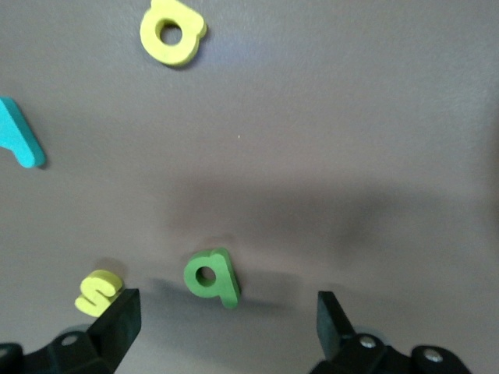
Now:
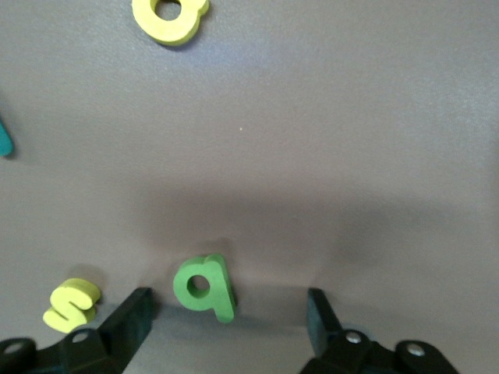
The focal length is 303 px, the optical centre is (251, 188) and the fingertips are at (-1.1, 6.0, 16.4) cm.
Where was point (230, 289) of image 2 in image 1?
[234, 279]
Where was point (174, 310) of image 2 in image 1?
[186, 297]
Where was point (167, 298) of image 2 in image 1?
[179, 287]
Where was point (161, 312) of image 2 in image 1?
[175, 298]
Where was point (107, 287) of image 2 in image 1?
[128, 277]
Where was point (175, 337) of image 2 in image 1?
[188, 321]
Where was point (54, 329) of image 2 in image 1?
[85, 313]
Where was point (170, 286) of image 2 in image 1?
[181, 276]
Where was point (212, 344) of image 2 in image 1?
[220, 327]
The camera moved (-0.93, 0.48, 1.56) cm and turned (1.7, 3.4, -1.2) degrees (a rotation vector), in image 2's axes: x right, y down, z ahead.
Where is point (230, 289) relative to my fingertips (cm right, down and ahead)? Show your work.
Same point in image 1: (234, 279)
Lens distortion: small
Corrected for the turn = (234, 279) rotated by (-1.7, -3.4, 1.2) degrees = (214, 289)
Disparity in x = 214 - 230 = -16 px
Pixels from centre = 214 - 251 = -37 px
Depth = (focal length · move right - pixels from centre · move ahead) / disparity = (303 · (-0.93) - (-37) · 1.56) / (-16) = (-281.79 - (-57.72)) / (-16) = -224.07 / (-16) = 14.0 cm
Right of the camera = (x - centre x) · depth / focal length = (230 - 251) · 14.0 / 303 = -1.0 cm
Down from the camera = (y - centre y) · depth / focal length = (289 - 188) · 14.0 / 303 = 4.7 cm
From the fingertips = (right, down, depth) - fingertips = (-1.0, 4.7, 14.0) - (-1.1, 6.0, 16.4) = (0.1, -1.3, -2.4) cm
Between the fingers? maybe
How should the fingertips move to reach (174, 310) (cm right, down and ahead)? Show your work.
Same point in image 1: (186, 297)
Lens distortion: small
Corrected for the turn = (186, 297) rotated by (-1.7, -3.4, 1.2) degrees = (164, 307)
Disparity in x = 164 - 174 = -10 px
Pixels from centre = 164 - 251 = -87 px
Depth = (focal length · move right - pixels from centre · move ahead) / disparity = (303 · (-0.93) - (-87) · 1.56) / (-10) = (-281.79 - (-135.72)) / (-10) = -146.07 / (-10) = 14.6 cm
Right of the camera = (x - centre x) · depth / focal length = (174 - 251) · 14.6 / 303 = -3.7 cm
Down from the camera = (y - centre y) · depth / focal length = (310 - 188) · 14.6 / 303 = 5.9 cm
From the fingertips = (right, down, depth) - fingertips = (-3.7, 5.9, 14.6) - (-1.1, 6.0, 16.4) = (-2.6, -0.1, -1.8) cm
Between the fingers? maybe
